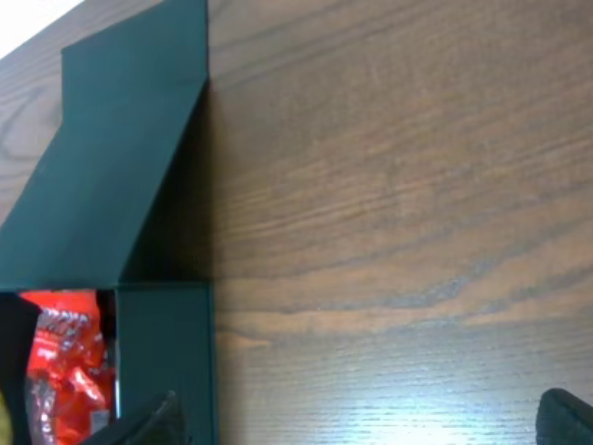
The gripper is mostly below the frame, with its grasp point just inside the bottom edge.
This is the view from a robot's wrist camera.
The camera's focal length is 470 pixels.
Relative to where the hand is now, is the box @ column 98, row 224 left or right?

For the box, it's left.

How far away is the red snack packet from the hand's fingertips?

About 36.1 centimetres.

How far in the gripper's pointing direction does the box lie beyond the fingertips?

24.1 centimetres from the fingertips.

